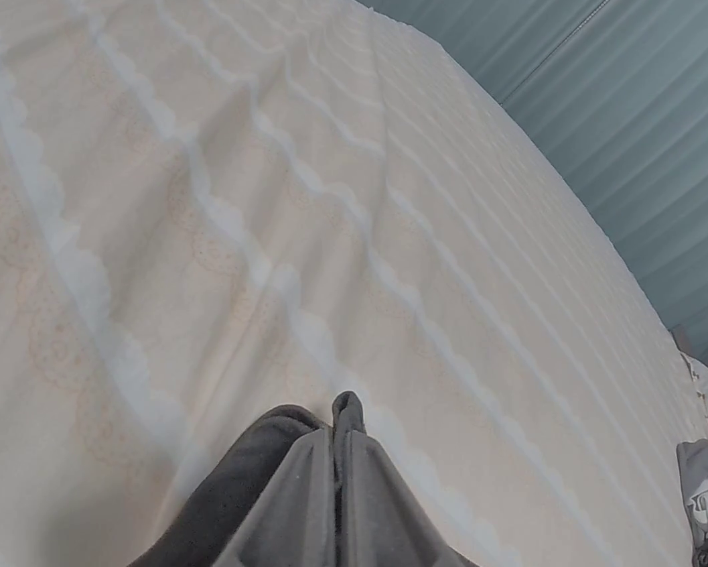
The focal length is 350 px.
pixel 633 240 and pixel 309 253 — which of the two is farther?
pixel 633 240

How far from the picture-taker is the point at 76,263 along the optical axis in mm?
108

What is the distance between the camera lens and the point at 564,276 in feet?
1.482

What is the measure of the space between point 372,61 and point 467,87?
52.8 centimetres

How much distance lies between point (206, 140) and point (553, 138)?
1.547 meters

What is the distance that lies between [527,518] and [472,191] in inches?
12.80

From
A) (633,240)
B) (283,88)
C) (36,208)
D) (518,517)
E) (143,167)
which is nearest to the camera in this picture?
(36,208)

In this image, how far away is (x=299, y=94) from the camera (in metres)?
0.271

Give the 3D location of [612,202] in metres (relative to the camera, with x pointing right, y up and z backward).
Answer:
(1.116, 0.330, -1.270)

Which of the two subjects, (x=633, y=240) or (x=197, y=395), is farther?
(x=633, y=240)

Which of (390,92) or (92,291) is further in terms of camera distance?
(390,92)

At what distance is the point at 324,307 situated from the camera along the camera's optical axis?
0.571 ft

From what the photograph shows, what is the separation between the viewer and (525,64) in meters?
1.201

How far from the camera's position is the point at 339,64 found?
36.4 centimetres

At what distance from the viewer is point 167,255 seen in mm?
136

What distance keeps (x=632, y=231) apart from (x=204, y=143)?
1.709 meters

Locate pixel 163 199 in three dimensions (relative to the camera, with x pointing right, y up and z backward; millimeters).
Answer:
(-89, 39, -145)

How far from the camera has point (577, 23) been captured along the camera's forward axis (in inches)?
39.80

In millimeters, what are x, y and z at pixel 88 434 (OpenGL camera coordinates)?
(-84, -50, -89)

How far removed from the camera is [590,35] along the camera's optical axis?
100.9 cm

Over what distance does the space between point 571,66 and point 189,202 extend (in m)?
1.586

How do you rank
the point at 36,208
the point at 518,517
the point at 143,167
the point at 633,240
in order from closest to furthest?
1. the point at 36,208
2. the point at 143,167
3. the point at 518,517
4. the point at 633,240

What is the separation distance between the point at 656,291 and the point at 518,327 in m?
1.617
